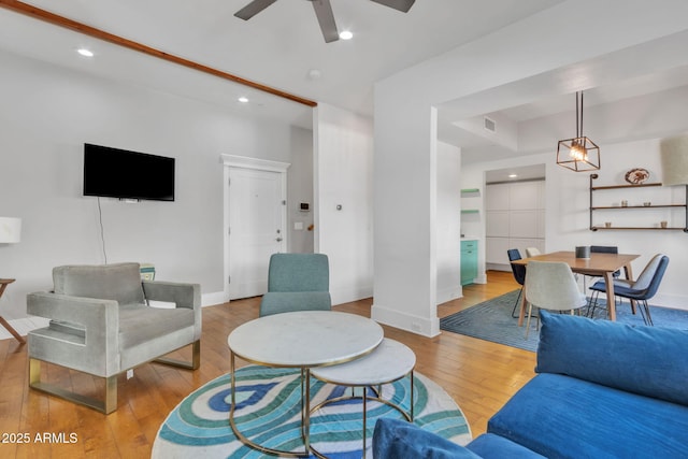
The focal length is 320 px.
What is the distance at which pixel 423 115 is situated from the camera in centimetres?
338

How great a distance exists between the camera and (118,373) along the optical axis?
1.97 metres

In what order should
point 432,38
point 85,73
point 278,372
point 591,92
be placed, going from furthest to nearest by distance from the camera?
1. point 591,92
2. point 85,73
3. point 432,38
4. point 278,372

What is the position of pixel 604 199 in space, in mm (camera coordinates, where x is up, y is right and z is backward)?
(466, 4034, -4953)

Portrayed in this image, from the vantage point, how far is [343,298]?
473cm

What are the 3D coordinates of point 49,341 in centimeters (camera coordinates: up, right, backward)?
(-75, -196, -213)

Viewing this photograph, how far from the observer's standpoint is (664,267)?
10.4ft

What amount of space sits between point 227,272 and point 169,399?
2722 mm

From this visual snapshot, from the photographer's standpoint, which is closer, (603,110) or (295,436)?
(295,436)

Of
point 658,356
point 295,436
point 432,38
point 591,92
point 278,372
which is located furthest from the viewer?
point 591,92

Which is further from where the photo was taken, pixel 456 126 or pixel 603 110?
pixel 603 110

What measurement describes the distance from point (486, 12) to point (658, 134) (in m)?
3.79

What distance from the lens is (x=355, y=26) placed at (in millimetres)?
2787

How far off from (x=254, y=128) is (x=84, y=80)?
2.07 m

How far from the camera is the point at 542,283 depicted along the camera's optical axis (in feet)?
10.2

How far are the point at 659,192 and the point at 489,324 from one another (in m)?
3.29

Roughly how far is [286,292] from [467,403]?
157cm

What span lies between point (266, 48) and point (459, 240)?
3.97 meters

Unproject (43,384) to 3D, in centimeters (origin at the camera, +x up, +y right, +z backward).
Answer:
(-109, -211, -225)

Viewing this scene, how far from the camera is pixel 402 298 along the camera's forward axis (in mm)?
3576

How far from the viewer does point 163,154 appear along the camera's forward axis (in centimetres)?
413

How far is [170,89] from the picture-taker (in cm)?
405

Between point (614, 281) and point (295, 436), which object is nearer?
point (295, 436)
